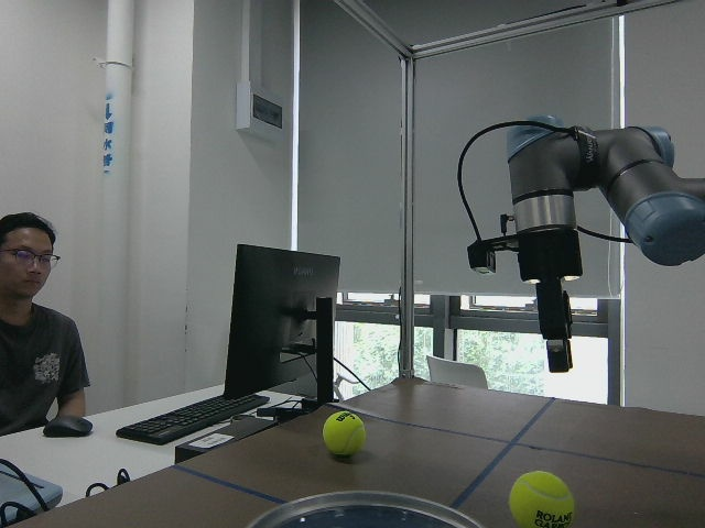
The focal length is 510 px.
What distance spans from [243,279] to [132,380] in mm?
1749

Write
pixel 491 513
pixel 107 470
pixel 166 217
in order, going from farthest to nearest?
1. pixel 166 217
2. pixel 107 470
3. pixel 491 513

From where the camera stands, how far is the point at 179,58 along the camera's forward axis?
2.41 meters

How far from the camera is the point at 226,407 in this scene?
1.40 metres

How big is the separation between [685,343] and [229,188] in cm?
221.0

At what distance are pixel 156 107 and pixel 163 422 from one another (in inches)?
68.41

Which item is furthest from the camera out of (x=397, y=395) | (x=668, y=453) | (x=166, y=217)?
(x=166, y=217)

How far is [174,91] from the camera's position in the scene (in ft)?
7.93

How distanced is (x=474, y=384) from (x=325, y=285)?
96.8cm

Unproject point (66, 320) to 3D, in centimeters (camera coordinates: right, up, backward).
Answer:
(-96.5, -18.4, -172.5)

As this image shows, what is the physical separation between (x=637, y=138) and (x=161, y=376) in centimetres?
227.6

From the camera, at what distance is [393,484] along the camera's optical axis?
702 millimetres

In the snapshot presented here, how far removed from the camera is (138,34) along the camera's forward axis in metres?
2.54

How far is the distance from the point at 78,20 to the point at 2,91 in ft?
1.84

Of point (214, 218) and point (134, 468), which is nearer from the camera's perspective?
point (134, 468)

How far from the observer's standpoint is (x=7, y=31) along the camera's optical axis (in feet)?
7.24

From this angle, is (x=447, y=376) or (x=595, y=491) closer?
(x=595, y=491)

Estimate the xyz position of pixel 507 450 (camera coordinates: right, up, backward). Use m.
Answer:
(0.256, -0.306, -0.847)

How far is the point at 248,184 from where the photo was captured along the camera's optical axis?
2.73 meters

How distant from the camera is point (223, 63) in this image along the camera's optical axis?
2.57 metres

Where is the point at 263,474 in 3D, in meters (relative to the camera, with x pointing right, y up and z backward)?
(-0.126, -0.297, -0.728)

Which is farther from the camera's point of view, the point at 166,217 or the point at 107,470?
the point at 166,217

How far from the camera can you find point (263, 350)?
1.12 metres
